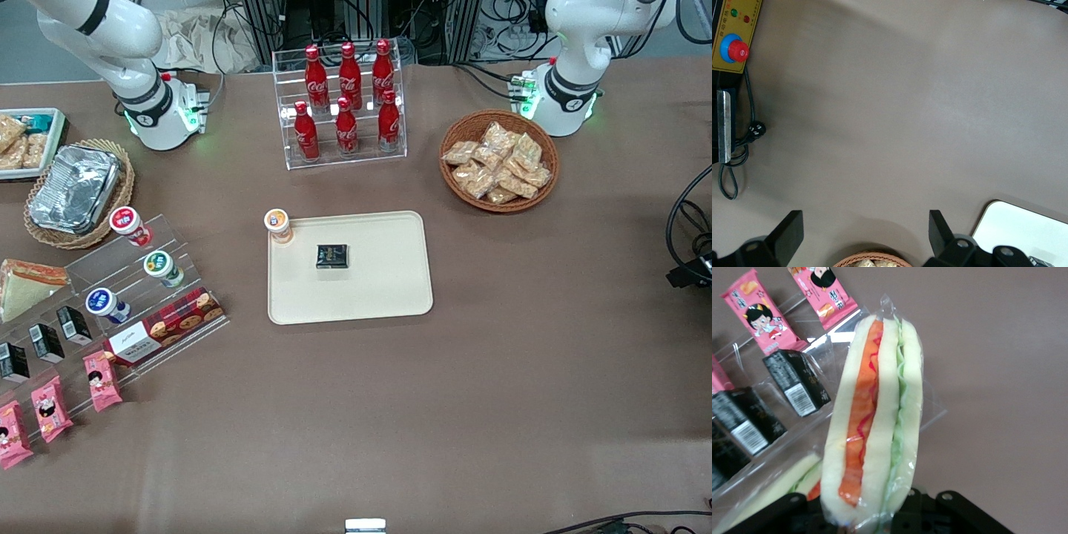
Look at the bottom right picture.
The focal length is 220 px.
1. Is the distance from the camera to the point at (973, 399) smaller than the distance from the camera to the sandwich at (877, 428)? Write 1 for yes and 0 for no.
0
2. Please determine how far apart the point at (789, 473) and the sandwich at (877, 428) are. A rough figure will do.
14 cm.
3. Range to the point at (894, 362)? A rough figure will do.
12 cm.
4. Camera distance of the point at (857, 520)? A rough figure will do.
9 cm.
